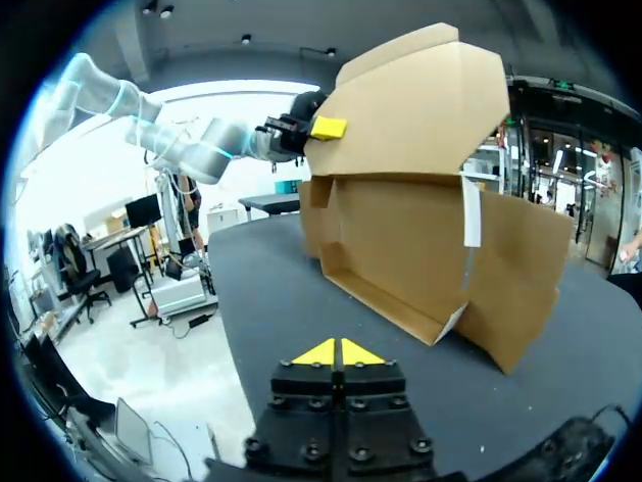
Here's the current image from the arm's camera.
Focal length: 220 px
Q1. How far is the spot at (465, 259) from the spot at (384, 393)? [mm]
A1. roughly 138 mm

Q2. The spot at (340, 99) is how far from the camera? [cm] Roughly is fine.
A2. Looks like 23 cm.

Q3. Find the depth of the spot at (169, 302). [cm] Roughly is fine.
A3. It's about 128 cm away.

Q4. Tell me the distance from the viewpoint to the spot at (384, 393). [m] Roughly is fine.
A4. It's roughly 0.06 m from the lens.

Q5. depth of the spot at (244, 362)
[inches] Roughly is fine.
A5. Roughly 6 in from the viewpoint.

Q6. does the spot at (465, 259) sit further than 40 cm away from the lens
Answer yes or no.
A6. No

